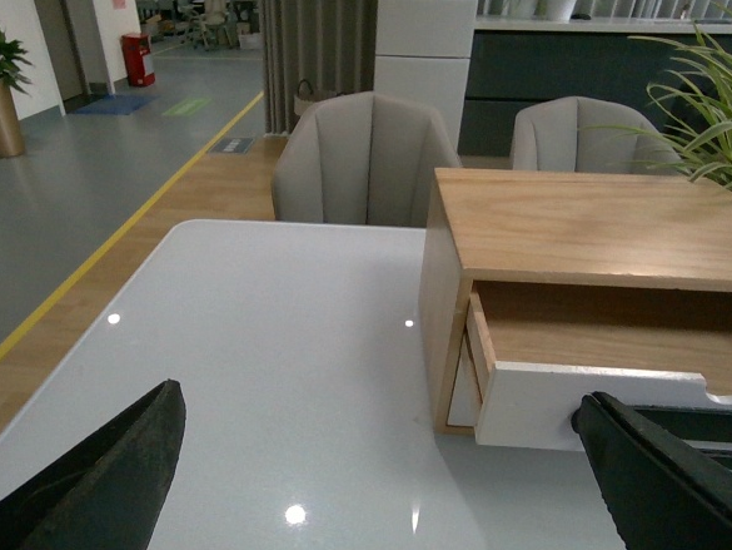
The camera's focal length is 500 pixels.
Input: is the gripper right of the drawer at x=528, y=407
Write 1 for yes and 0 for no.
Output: 0
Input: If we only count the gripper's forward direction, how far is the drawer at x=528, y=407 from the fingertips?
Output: Around 18.9 cm to go.
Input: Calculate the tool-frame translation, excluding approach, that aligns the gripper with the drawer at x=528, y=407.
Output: You'd move 12.9 cm to the right and 17.4 cm down.
